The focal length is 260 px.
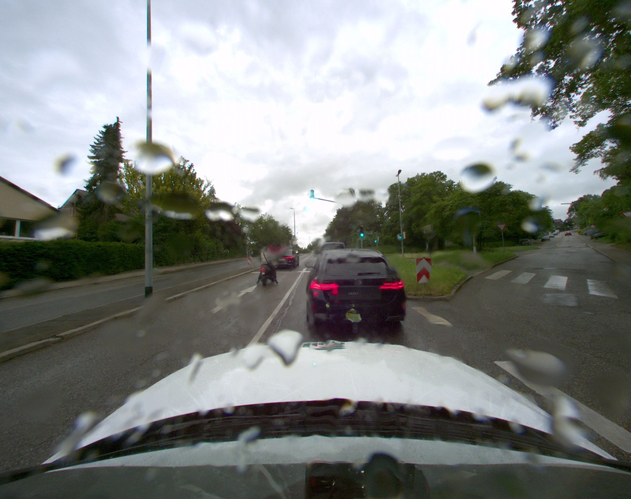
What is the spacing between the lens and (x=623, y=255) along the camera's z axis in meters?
16.6

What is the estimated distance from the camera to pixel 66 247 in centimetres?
1478

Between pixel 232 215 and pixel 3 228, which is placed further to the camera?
pixel 232 215

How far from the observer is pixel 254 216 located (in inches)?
2881

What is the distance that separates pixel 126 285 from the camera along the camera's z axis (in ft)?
41.8

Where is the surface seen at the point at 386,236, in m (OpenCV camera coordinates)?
(13.81, -2.57, 48.88)

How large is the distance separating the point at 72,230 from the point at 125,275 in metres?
17.7

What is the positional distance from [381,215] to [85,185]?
45.6m

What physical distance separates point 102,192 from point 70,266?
14393 mm

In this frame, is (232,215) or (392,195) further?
(392,195)

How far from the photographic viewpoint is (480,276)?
35.6ft

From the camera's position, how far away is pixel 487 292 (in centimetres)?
755

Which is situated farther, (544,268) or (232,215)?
(232,215)

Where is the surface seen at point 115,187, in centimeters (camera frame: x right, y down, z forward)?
(-2011, -615, 2598)

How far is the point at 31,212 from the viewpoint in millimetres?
20166

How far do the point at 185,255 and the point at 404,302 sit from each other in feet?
94.2

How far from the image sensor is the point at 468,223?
50.9 feet

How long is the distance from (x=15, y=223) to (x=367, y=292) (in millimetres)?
32322

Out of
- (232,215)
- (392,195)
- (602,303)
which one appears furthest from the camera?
(392,195)

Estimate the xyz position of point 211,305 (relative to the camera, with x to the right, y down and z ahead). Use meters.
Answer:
(-2.87, 1.52, 7.12)

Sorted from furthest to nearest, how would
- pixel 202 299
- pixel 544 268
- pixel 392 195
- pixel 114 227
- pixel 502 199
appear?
pixel 392 195, pixel 114 227, pixel 502 199, pixel 544 268, pixel 202 299

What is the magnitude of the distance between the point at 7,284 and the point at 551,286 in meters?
22.1

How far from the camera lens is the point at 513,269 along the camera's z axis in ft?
42.1
